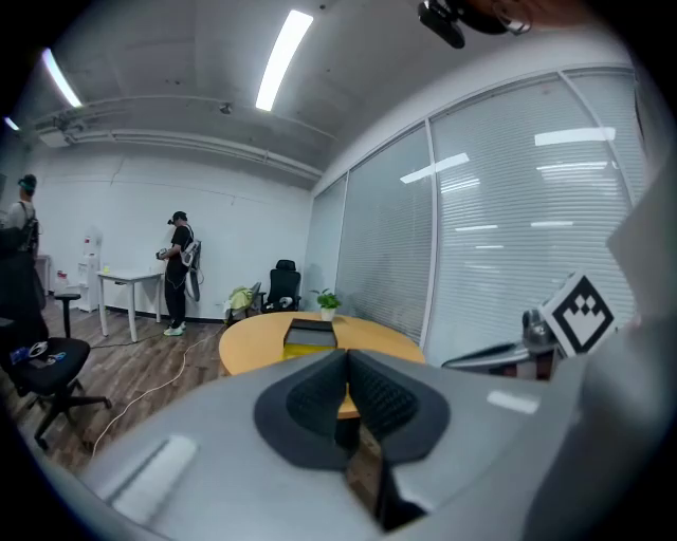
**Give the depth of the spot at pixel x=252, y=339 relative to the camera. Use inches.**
24.5 in from the camera.

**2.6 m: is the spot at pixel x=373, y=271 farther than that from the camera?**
no

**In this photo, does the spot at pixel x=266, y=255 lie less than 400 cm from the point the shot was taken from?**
yes

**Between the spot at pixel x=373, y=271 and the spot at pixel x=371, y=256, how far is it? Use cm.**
My estimate is 13.4 cm.

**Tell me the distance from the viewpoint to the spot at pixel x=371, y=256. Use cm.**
It's 135.4 cm away.

